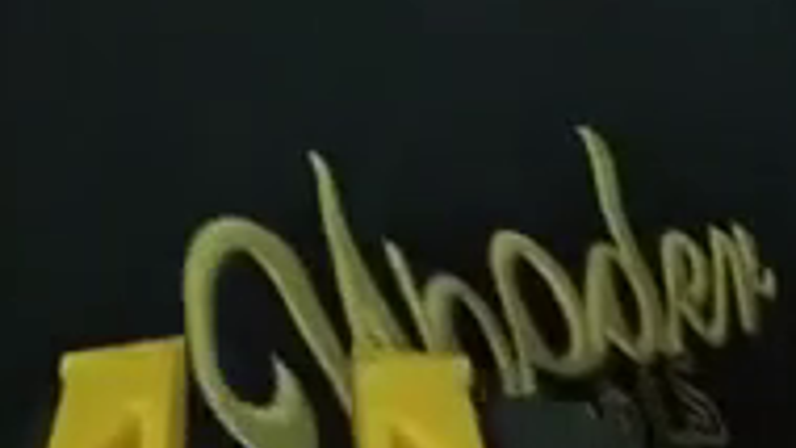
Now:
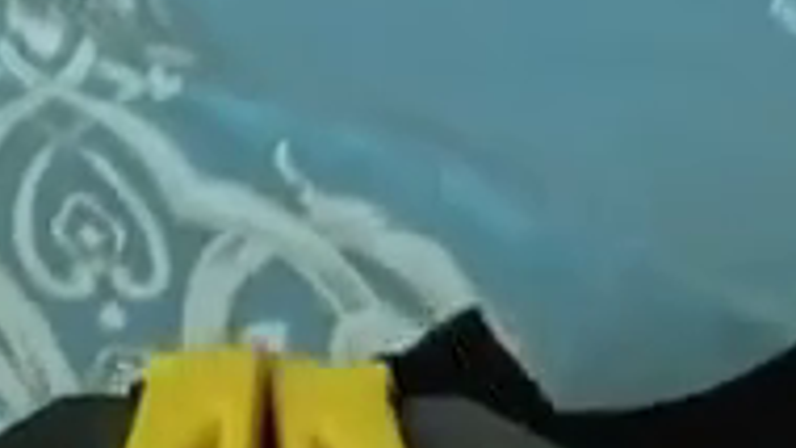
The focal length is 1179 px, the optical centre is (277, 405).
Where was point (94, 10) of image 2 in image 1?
out of view
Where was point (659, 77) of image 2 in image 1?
out of view
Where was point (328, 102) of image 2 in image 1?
out of view
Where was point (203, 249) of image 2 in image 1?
out of view
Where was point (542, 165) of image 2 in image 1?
out of view
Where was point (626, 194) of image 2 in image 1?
out of view
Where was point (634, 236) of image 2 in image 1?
out of view
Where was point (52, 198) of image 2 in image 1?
out of view
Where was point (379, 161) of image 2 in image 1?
out of view
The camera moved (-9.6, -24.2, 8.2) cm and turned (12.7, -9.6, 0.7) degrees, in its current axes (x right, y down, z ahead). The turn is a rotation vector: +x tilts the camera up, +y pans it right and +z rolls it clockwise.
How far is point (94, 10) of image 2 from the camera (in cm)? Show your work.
Match in image 1: out of view, so can't triangulate
Estimated depth: about 45.1 cm
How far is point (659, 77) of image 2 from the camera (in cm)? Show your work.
Match in image 1: out of view, so can't triangulate
Estimated depth: about 55.5 cm
